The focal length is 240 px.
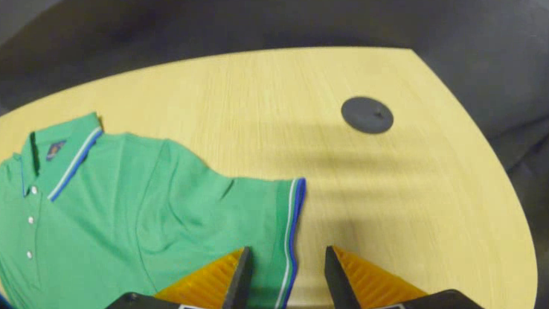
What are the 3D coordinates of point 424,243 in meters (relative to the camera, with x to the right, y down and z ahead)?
(0.111, 0.078, 0.142)

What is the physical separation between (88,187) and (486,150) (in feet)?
1.370

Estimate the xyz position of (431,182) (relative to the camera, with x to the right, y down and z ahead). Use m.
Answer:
(0.134, 0.029, 0.173)

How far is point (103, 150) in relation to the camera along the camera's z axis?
0.202 m

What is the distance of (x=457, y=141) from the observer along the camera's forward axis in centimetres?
19.8

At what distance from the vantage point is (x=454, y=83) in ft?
1.037

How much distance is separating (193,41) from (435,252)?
39.5cm

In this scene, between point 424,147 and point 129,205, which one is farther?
point 424,147

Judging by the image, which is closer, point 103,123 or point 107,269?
point 107,269

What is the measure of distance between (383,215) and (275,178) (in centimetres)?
8.9

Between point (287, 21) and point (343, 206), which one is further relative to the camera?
point (287, 21)

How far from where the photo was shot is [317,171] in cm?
18.7

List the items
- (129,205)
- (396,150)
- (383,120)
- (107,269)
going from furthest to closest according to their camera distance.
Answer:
(383,120)
(396,150)
(129,205)
(107,269)

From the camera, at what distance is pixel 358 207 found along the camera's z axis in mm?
166

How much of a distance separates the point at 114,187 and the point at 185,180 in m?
0.077

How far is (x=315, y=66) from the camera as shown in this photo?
0.277 meters

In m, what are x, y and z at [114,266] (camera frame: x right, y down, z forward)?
(-0.129, 0.103, 0.137)

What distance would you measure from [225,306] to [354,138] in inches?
7.10

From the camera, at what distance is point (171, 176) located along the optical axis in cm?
18.9

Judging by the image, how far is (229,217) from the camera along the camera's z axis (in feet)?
0.548

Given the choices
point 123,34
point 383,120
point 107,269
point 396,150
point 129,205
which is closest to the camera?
point 107,269

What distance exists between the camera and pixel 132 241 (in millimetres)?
154

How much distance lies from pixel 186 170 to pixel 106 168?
0.091 meters
